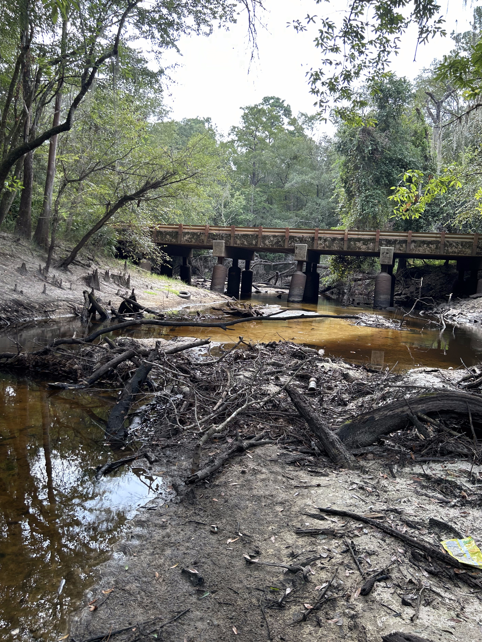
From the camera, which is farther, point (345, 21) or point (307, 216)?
point (307, 216)

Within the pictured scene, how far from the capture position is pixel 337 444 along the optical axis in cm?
382

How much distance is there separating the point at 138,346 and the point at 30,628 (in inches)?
167

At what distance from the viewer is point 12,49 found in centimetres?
1222

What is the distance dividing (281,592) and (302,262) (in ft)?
83.1

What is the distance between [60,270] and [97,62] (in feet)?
30.0

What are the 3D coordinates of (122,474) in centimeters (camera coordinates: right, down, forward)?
(-109, 141, 386)

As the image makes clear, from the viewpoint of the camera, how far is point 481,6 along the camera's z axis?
22.6 meters

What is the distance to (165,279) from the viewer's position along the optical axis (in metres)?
24.9

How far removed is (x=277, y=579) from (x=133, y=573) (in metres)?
0.88

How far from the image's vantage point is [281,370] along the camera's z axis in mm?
6392

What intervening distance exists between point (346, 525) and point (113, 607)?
4.94 ft

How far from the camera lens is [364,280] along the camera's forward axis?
32.0 m

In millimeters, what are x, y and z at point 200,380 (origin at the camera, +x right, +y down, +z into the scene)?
(-559, 825, 5864)

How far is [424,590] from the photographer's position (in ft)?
7.33

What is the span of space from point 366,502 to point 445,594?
2.92ft

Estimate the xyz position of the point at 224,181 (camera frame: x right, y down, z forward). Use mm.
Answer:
(-1125, -9648, 29096)

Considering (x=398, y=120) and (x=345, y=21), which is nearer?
(x=345, y=21)

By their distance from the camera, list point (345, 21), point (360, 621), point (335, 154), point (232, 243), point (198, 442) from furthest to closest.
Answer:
point (335, 154) > point (232, 243) > point (345, 21) > point (198, 442) > point (360, 621)

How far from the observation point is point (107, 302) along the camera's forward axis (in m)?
15.2

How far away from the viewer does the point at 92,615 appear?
7.26ft

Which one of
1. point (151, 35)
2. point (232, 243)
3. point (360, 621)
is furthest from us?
point (232, 243)

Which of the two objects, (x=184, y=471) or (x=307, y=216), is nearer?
(x=184, y=471)
